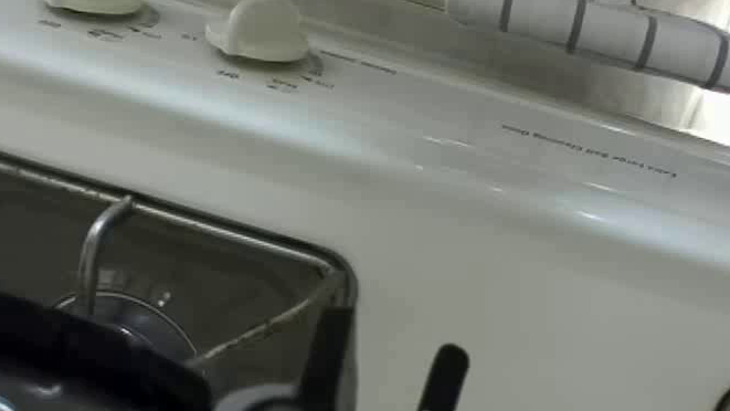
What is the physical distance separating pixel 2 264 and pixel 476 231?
231mm

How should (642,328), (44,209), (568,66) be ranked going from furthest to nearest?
(568,66), (44,209), (642,328)

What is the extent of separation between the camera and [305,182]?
13.99 inches

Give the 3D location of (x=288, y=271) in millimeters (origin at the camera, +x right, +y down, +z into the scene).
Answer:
(-35, 31, 375)

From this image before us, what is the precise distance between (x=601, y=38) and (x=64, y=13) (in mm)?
276

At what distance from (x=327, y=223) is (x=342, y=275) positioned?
0.082 ft

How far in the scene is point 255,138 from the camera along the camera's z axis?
0.353 meters

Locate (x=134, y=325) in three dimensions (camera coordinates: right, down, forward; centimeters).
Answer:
(-11.4, 6.0, 40.7)

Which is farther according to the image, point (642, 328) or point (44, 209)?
point (44, 209)

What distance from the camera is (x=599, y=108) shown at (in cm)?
47.4

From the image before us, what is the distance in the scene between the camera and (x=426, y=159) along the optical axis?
35.0 centimetres

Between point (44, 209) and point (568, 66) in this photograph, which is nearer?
point (44, 209)

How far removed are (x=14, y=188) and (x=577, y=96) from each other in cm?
30.5

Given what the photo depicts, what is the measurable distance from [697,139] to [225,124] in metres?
0.260

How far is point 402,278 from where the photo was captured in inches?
14.16

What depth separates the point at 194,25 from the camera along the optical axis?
1.413 ft

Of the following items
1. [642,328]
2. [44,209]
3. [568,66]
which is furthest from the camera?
[568,66]

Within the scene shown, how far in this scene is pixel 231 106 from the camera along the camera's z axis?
355 mm

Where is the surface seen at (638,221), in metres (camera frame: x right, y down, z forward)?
(0.116, 0.007, 0.335)

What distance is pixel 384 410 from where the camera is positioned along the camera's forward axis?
1.257 ft

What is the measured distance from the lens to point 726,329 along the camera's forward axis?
33.4cm

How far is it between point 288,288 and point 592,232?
14.1cm

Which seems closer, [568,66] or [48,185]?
[48,185]
